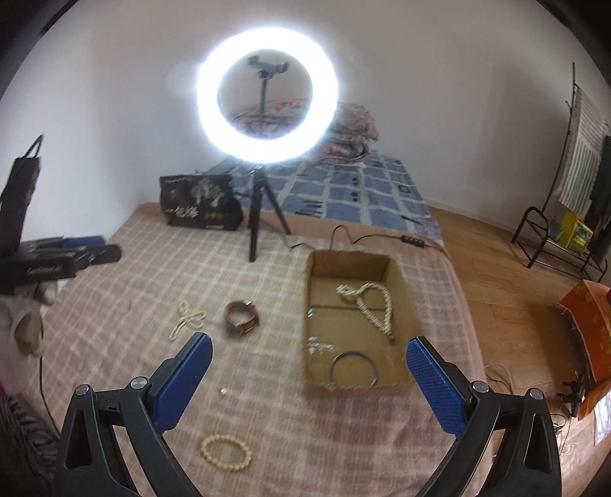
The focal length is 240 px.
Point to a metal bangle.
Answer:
(353, 368)

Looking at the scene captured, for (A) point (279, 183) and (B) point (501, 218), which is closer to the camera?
(A) point (279, 183)

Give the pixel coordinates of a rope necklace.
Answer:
(375, 306)

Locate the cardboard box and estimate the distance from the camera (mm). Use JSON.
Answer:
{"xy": [347, 257], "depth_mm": 453}

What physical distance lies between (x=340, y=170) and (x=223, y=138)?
77.3 cm

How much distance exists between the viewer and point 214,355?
332 millimetres

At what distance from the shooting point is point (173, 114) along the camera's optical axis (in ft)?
2.153

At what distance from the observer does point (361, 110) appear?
947 millimetres

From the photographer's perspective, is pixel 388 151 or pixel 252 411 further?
pixel 388 151

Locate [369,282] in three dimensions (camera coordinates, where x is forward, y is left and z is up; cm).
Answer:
(47.4, -12.8, -3.4)

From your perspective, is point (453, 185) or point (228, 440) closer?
point (228, 440)

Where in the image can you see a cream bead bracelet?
(225, 452)

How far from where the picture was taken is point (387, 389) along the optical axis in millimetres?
264

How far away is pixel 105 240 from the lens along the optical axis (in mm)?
526

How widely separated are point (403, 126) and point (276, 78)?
922mm

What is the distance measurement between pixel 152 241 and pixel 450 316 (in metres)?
0.739

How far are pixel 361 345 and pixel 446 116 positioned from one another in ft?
5.403

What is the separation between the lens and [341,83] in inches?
46.98

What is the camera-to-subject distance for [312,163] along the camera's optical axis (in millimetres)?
1112

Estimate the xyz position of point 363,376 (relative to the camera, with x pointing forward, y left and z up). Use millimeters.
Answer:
(316, -83, -164)

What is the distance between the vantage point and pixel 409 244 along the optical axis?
23.41 inches
